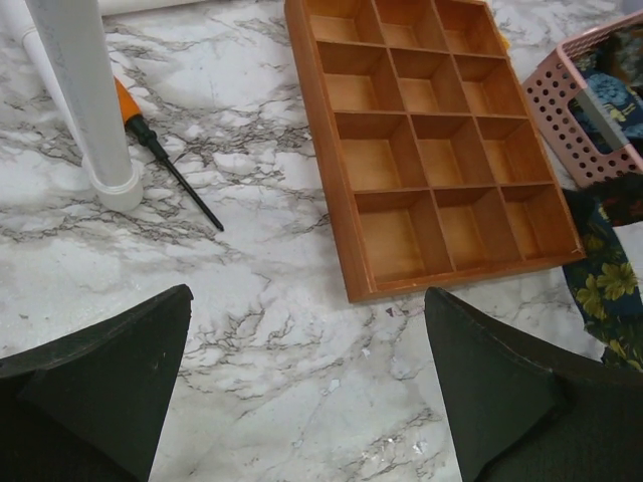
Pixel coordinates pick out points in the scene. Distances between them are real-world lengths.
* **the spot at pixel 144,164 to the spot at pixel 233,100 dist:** 4.4 inches.
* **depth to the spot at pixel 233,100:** 15.5 inches.
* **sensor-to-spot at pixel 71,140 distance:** 13.1 inches.
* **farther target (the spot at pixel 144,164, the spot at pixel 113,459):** The spot at pixel 144,164.
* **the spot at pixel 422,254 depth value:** 15.7 inches.
